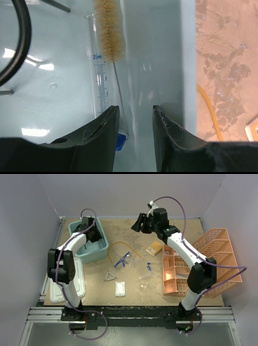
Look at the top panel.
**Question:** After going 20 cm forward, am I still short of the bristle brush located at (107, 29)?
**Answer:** no

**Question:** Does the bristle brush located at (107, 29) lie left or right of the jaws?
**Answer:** left

